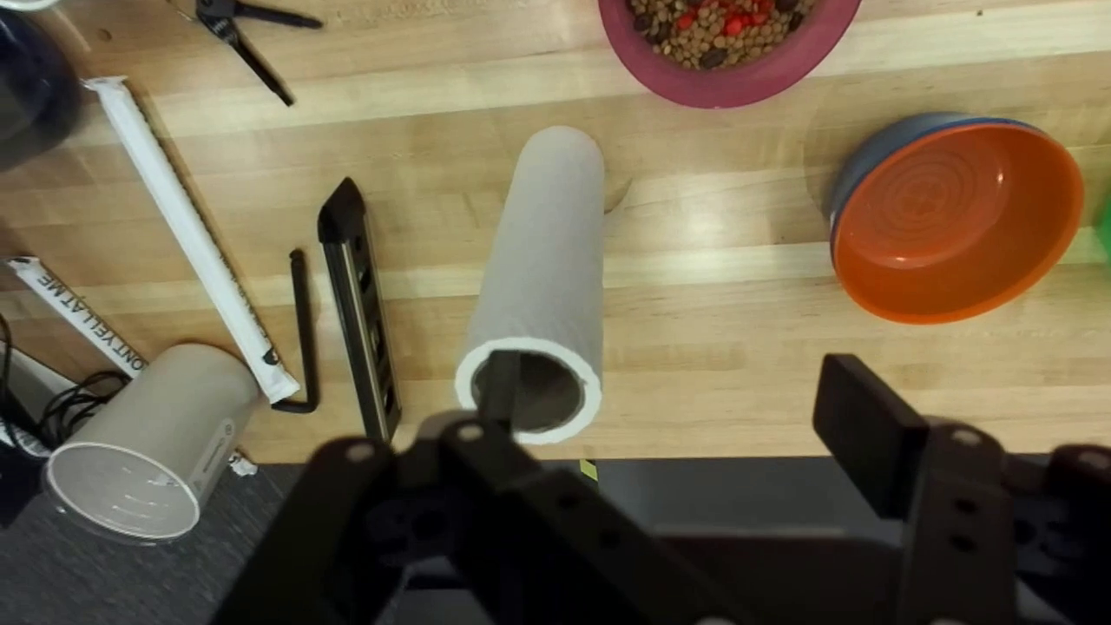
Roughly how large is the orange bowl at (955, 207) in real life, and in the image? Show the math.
Actual size ~ 12.2 cm
Edges: (831, 218), (1079, 218)
Size in pixels = 1079 - 831 = 248 px
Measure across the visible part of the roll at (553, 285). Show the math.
Actual size ~ 4.8 cm
Edges: (482, 284), (602, 286)
Size in pixels = sqrt((602 - 482)**2 + (286 - 284)**2) = 120 px
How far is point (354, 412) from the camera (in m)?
0.54
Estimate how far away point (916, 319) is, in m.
0.37
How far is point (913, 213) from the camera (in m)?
0.38
